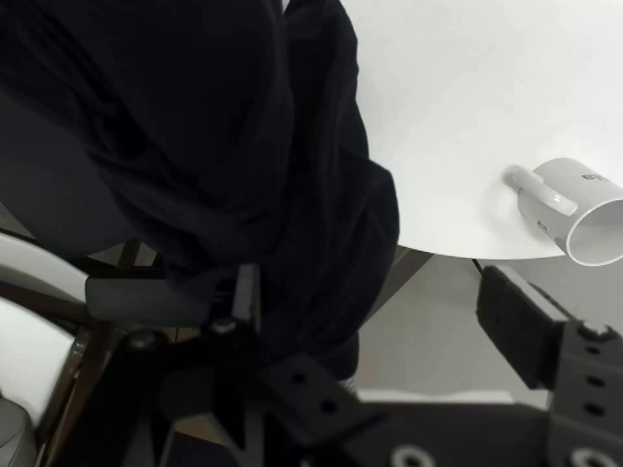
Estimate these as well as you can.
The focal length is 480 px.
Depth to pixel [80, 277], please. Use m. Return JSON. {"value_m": 0.888}
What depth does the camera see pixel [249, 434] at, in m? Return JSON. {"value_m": 0.103}
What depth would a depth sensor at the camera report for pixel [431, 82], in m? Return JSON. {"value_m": 0.473}
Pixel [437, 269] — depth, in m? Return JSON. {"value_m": 1.265}
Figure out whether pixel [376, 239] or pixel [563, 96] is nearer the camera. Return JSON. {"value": "pixel [376, 239]"}
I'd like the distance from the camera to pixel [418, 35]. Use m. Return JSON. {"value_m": 0.449}
